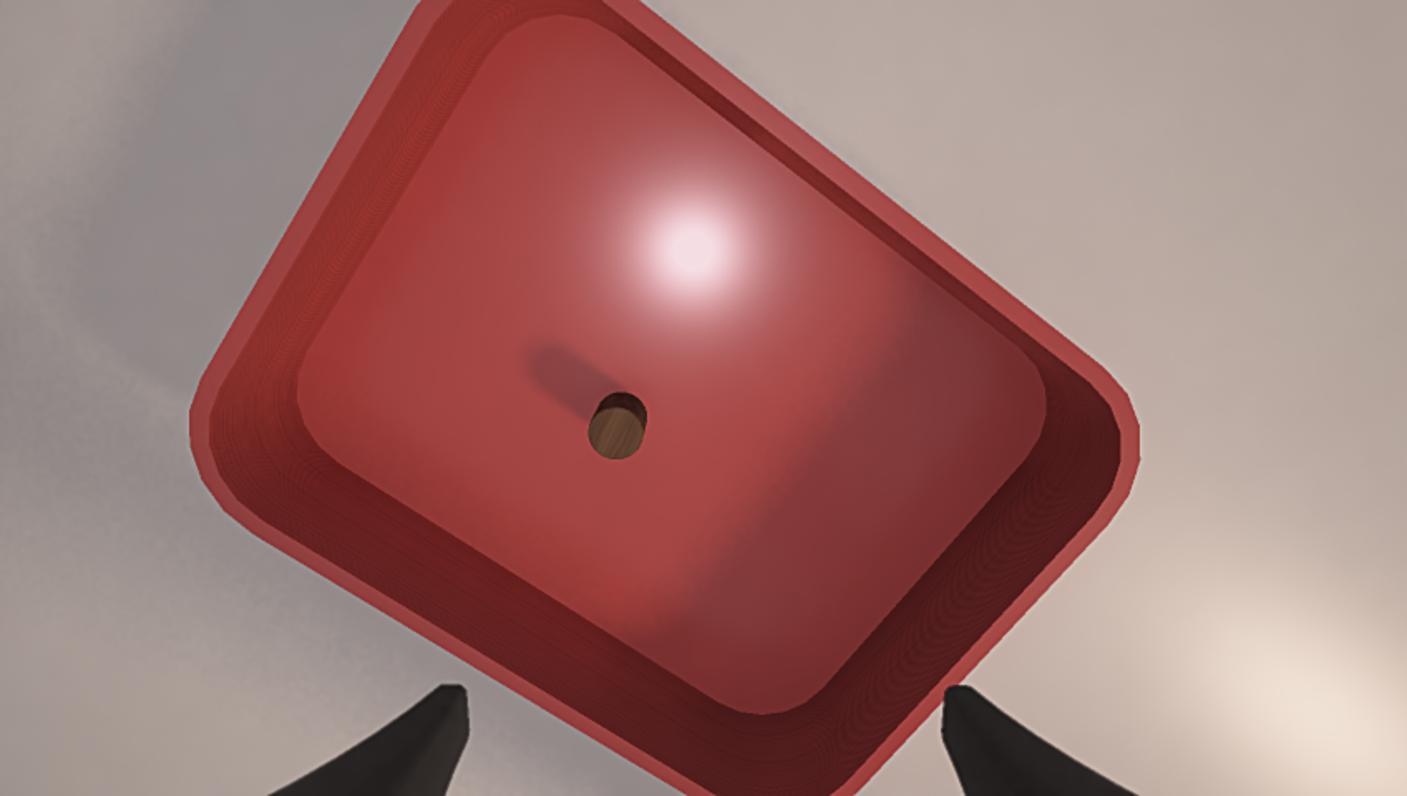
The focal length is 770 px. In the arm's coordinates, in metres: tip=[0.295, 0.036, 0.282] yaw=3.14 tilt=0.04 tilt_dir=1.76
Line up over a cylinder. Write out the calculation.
Cylinder: at (618, 425)
Going straight down, the gripper lands at: (702, 388)
Error right in the image ≈ -0.034 m
Error up in the image ≈ -0.008 m
Image right, in the arm's axes = (cos(yaw), sin(yaw)) = (cos(3.14), sin(3.14)) = (-1.000, 0.002)
Image up, in the arm's axes = (-sin(yaw), cos(yaw)) = (-0.002, -1.000)
Move = error right * image right + error up * image up = -0.034 * (-1.000, 0.002) + (-0.008) * (-0.002, -1.000) = (0.034, 0.008) m
New position = tip + move = (0.295, 0.036) + (0.034, 0.008) = (0.329, 0.044) m
Length of the move = sqrt(0.034^2 + 0.008^2) = 0.035 m
Lined up before the move (within 0.02 m)? 0.035 >= 0.02, so no
